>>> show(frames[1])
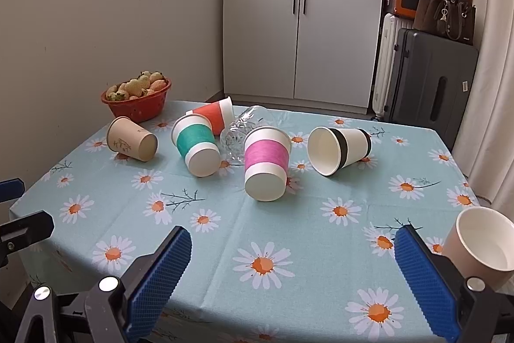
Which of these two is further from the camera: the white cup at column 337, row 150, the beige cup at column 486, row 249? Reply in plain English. The white cup is farther.
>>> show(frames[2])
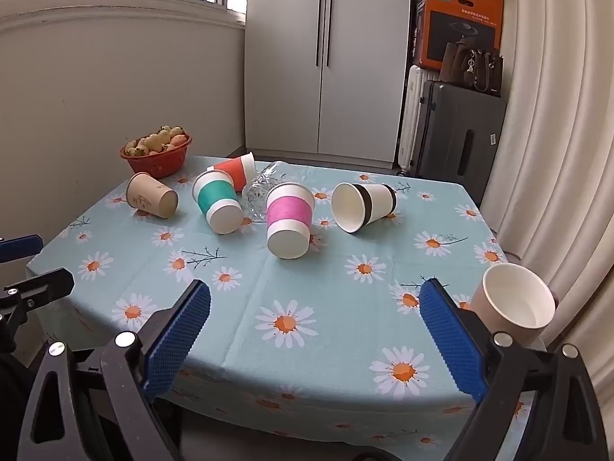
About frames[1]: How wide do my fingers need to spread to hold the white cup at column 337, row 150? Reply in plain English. It's about 67 millimetres across.
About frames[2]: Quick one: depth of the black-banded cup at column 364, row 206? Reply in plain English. Close to 391 millimetres.
